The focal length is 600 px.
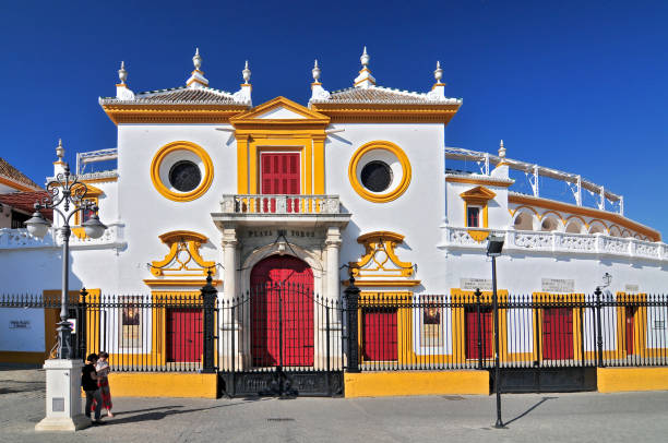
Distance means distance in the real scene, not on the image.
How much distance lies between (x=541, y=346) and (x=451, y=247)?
4467 millimetres

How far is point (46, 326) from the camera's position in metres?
21.2

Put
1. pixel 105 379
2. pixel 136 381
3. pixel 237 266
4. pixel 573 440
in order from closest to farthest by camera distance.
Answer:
1. pixel 573 440
2. pixel 105 379
3. pixel 136 381
4. pixel 237 266

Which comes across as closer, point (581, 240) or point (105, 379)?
point (105, 379)

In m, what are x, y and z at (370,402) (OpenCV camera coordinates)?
(0.83, 4.12, 13.63)

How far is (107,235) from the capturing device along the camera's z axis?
2069 cm

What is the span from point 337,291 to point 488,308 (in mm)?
4855

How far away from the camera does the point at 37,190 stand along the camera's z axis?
1187 inches

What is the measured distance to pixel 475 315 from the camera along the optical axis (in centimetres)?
2083

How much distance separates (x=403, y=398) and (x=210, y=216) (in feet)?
32.5

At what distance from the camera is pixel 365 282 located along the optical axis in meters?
20.4

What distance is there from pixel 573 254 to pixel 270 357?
463 inches

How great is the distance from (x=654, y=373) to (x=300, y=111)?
44.3ft

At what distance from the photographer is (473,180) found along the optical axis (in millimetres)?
22625

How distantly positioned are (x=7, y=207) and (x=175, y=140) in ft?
37.1

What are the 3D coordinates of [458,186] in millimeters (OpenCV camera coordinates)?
(4684, -1329, 22375)

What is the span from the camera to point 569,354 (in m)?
19.7

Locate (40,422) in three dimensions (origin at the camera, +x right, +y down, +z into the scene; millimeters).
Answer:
(-5196, 3571, 10586)

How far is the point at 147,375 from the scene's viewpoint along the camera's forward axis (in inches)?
550

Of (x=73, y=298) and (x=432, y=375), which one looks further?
(x=73, y=298)

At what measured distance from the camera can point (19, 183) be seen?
29.3m

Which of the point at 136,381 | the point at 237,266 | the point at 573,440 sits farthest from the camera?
the point at 237,266

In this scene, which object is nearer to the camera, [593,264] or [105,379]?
[105,379]
